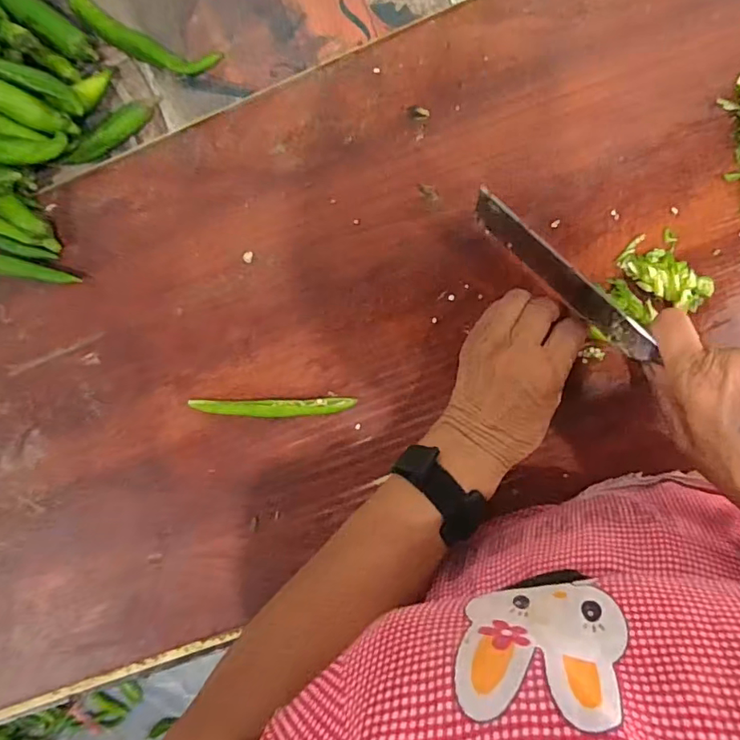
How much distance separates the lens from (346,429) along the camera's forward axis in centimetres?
42.6

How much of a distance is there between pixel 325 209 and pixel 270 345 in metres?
0.12

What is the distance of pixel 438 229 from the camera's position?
39.2 centimetres

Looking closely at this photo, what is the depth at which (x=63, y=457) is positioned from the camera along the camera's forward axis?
1.609 feet

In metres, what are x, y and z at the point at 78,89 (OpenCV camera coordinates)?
(-0.223, -0.222, 0.434)

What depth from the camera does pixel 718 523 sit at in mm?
296

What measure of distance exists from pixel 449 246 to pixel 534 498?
0.669ft

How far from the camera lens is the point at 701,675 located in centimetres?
17.3

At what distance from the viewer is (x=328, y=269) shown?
41.5 cm

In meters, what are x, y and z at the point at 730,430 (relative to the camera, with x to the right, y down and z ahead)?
(0.186, 0.031, 0.242)

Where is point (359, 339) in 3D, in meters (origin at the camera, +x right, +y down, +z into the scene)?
(-0.004, -0.026, 0.416)

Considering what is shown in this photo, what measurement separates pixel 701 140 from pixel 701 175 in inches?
1.04

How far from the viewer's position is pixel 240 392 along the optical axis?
449 mm

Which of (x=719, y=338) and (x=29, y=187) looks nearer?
(x=719, y=338)

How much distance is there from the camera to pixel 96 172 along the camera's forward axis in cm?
46.3

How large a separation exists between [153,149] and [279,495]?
301 millimetres

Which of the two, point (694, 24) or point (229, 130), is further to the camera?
point (229, 130)

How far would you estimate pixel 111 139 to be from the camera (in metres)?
0.46

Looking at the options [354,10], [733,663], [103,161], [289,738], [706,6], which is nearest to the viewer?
[733,663]

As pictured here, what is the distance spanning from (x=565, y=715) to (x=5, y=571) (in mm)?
500

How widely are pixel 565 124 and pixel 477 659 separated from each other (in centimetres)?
35.4

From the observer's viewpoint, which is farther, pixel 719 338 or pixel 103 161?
pixel 103 161

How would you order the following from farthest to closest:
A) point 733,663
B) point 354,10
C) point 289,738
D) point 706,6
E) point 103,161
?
point 103,161 > point 354,10 > point 706,6 > point 289,738 > point 733,663
